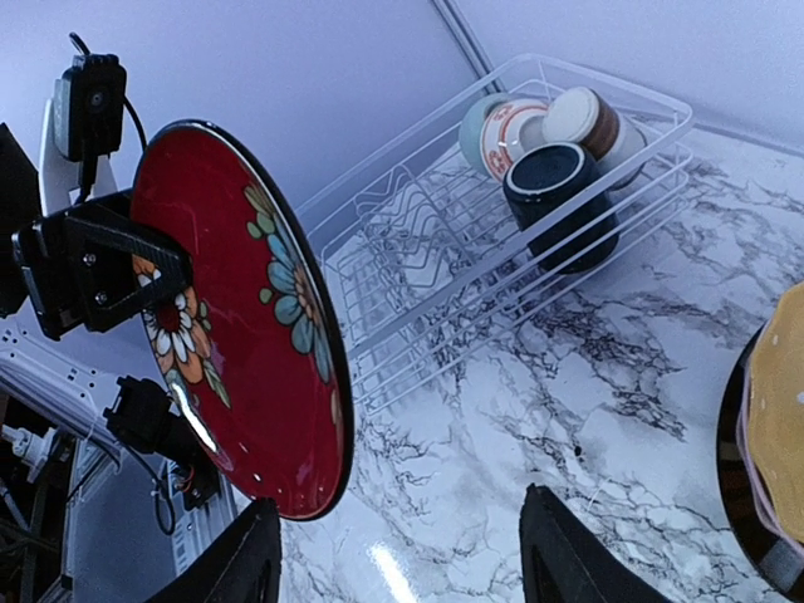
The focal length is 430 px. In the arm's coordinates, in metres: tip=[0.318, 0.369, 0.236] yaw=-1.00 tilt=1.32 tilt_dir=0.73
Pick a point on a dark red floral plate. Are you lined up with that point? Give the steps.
Dark red floral plate: pixel (246, 346)
Going straight down, the gripper lands at: (573, 585)
Gap right in the image ≈ -0.058 m
Gap up in the image ≈ 0.068 m
Image right, in the arm's axes = (cos(yaw), sin(yaw)) = (cos(-1.00), sin(-1.00)) = (0.540, -0.841)
Image up, in the arm's axes = (-sin(yaw), cos(yaw)) = (0.841, 0.540)
Move = gap right × image right + gap up × image up = -0.058 × (0.540, -0.841) + 0.068 × (0.841, 0.540) = (0.026, 0.085) m
Goal = tip + move = (0.318, 0.369) + (0.026, 0.085) = (0.344, 0.454) m
Length of the move = √(0.026² + 0.085²) = 0.089 m
Lined up (within 0.02 m)? 0.089 ≥ 0.02, so no
